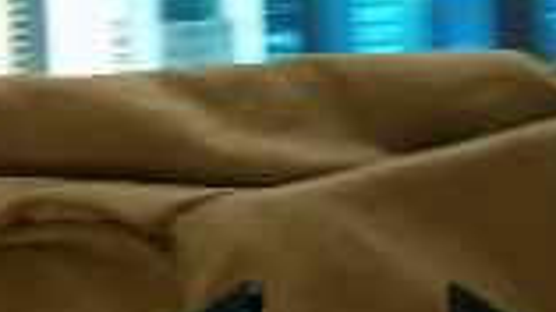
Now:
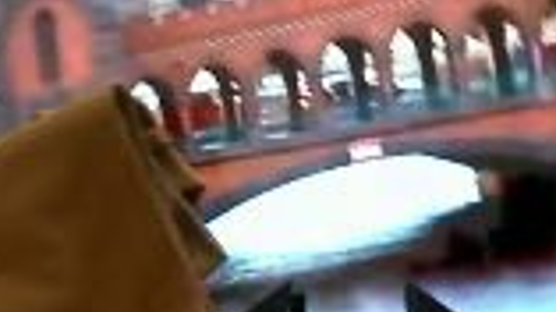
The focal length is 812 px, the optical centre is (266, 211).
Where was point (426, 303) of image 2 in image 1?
on the gripper
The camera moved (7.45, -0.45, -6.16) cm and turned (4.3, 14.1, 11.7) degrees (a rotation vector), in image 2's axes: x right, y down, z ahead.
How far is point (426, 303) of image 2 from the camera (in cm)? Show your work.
Same point in image 1: it moves with the camera, so can't triangulate
Depth: about 15.5 cm
